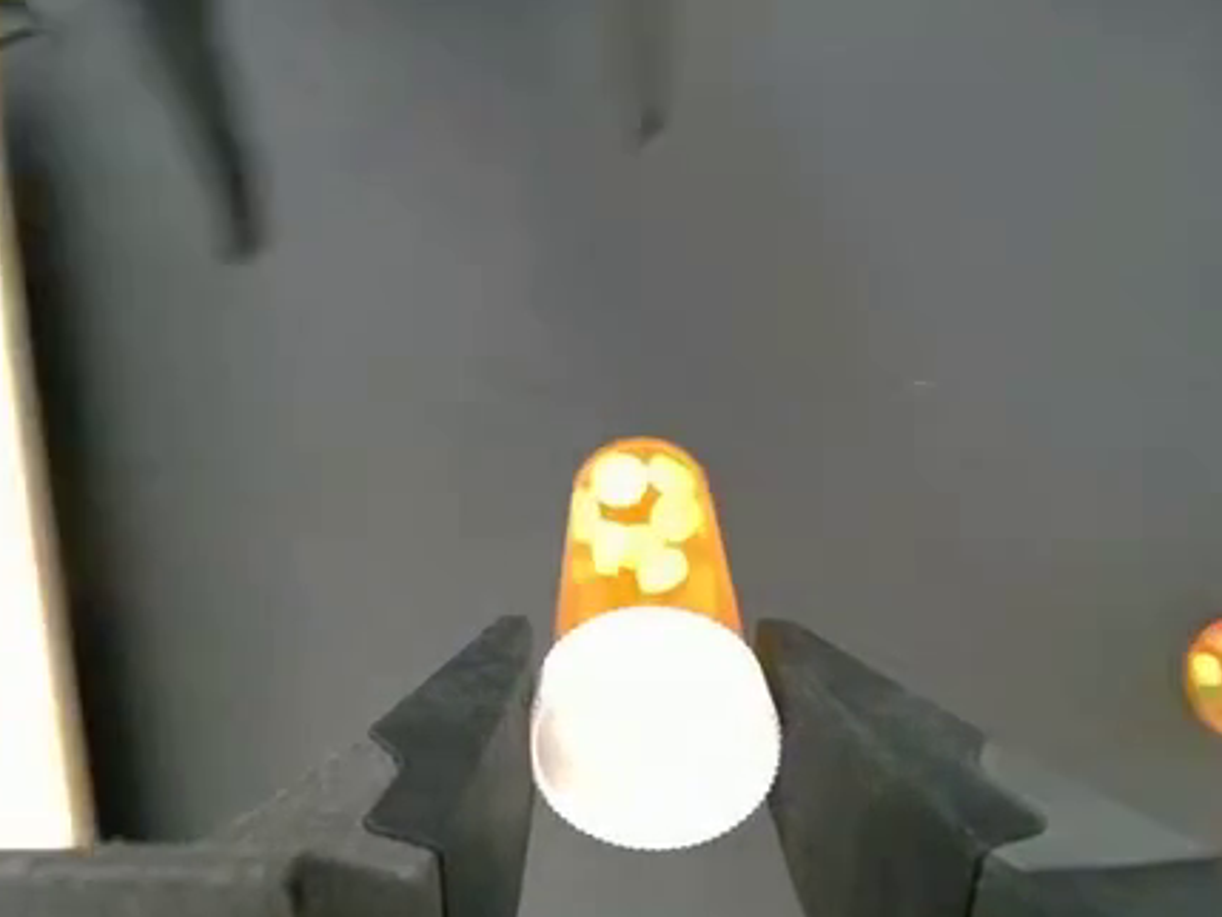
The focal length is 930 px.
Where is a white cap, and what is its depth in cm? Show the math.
Location: (653, 719)
Endpoints: (655, 608), (655, 850)
Apparent size = 850 − 608 = 242 px
Real size ≈ 2.4 cm
Depth = focal length × real size / apparent size = 930 × 2.4 / 242 = 9.2 cm
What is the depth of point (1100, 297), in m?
0.30
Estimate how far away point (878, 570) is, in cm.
29.4
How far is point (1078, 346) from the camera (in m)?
0.29
